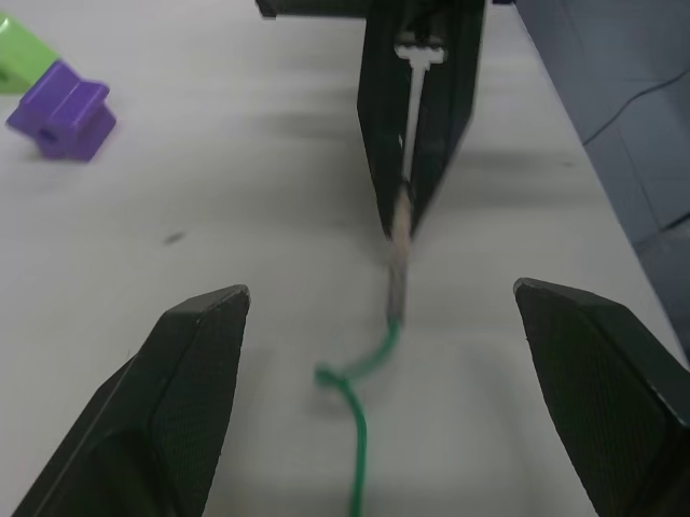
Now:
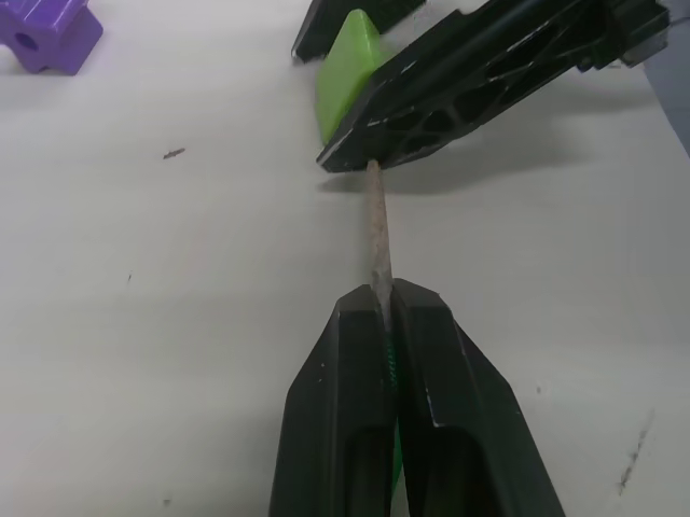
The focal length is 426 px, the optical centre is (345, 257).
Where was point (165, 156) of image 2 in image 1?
[166, 241]
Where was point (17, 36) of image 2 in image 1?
[40, 132]
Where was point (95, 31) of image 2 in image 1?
[109, 124]
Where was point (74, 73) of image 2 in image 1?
[88, 160]
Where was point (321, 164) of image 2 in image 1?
moved
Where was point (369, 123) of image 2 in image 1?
moved
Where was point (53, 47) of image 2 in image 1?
[71, 140]
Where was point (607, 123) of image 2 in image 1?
[573, 216]
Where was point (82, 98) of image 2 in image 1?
[94, 183]
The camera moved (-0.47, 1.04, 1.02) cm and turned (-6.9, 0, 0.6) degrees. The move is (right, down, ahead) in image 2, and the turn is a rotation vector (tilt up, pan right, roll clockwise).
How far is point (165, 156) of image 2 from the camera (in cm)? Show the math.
In image 1: (166, 241)
Lens distortion: small
With the camera's turn undone = (166, 241) rotated by (6.9, 0, -0.6) degrees = (163, 191)
Shift in y = 191 − 156 = 35 px
Pixels from centre = 191 − 257 = -66 px
Depth = (focal length × move down − pixels from centre × move ahead) / shift = (426 × 1.04 − (-66) × 1.02) / 35 = (443.04 − (-67.32)) / 35 = 510.36 / 35 = 14.6 cm
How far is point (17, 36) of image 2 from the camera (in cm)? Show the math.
In image 1: (40, 132)
Lens distortion: small
With the camera's turn undone = (40, 132) rotated by (6.9, 0, -0.6) degrees = (25, 77)
Shift in y = 77 − 36 = 41 px
Pixels from centre = 77 − 257 = -180 px
Depth = (focal length × move down − pixels from centre × move ahead) / shift = (426 × 1.04 − (-180) × 1.02) / 41 = (443.04 − (-183.6)) / 41 = 626.64 / 41 = 15.3 cm
